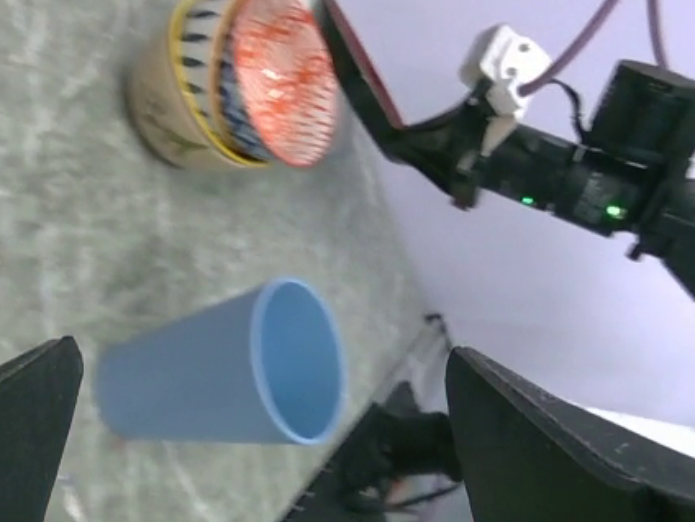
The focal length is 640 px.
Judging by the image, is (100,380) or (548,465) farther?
(100,380)

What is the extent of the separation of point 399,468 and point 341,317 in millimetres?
162

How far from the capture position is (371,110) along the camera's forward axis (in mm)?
608

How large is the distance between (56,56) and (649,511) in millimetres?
425

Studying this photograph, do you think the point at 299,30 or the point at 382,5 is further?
the point at 382,5

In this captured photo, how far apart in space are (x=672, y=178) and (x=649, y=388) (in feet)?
1.550

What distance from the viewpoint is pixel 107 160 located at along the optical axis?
1.365ft

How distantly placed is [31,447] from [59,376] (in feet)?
0.061

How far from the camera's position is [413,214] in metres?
0.900

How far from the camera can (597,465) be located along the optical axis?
8.1 centimetres

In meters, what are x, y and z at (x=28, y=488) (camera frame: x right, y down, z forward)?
(-0.061, 0.043, 0.115)

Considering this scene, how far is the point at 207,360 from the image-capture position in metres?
0.314

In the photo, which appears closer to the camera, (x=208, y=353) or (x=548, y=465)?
(x=548, y=465)

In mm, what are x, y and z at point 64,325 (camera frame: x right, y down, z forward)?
(-163, 37, 354)

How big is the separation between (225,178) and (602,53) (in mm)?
488

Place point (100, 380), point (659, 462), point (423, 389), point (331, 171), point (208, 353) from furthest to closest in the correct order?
point (423, 389) → point (331, 171) → point (100, 380) → point (208, 353) → point (659, 462)

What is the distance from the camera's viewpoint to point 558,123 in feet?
2.649

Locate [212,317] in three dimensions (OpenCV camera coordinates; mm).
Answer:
(-71, 29, 329)

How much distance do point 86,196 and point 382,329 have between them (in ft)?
1.414

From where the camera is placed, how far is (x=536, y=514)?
95mm

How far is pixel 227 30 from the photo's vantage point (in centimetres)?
38.1

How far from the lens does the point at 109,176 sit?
0.414 meters

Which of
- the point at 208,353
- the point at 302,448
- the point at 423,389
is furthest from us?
the point at 423,389
